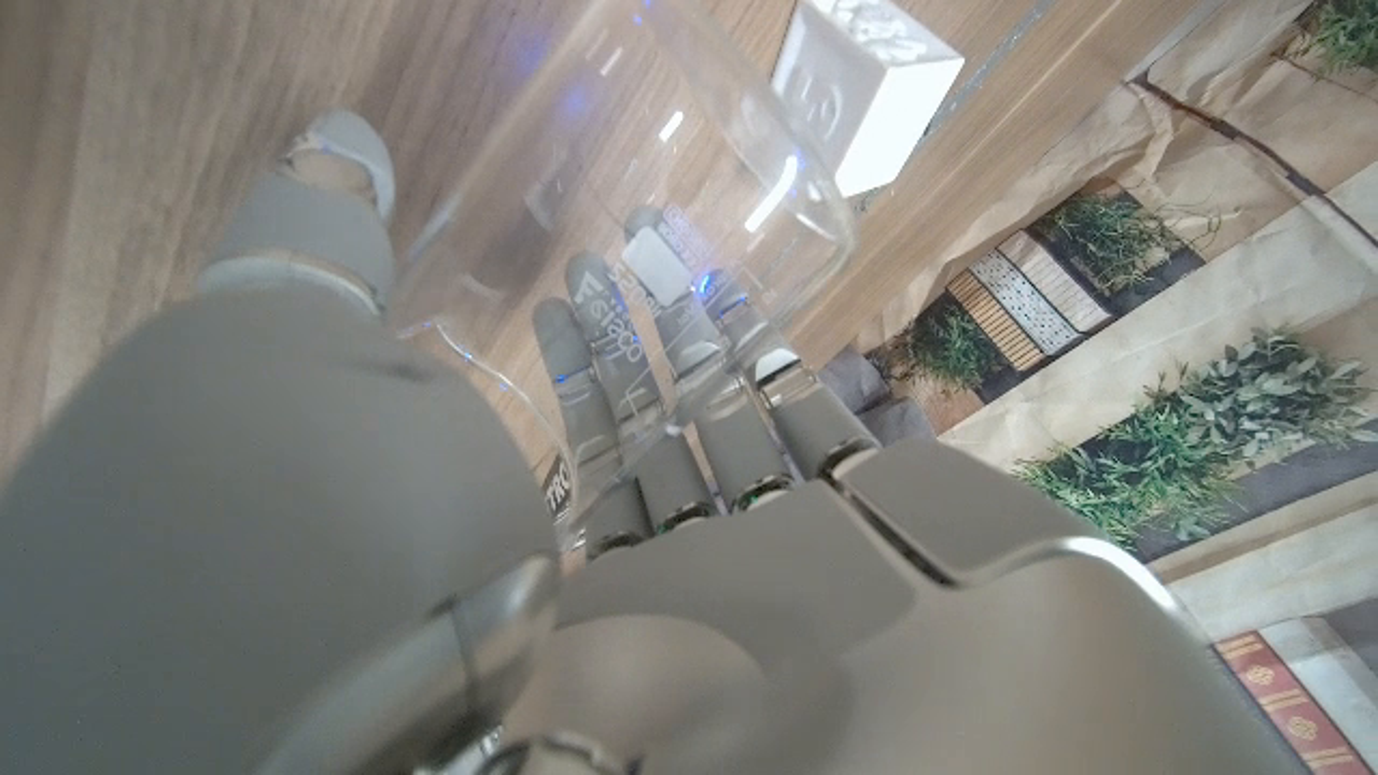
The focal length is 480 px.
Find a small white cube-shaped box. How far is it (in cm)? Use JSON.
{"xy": [868, 67], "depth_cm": 18.1}
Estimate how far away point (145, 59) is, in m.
0.108
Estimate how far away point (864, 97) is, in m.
0.186
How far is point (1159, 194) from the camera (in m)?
0.453
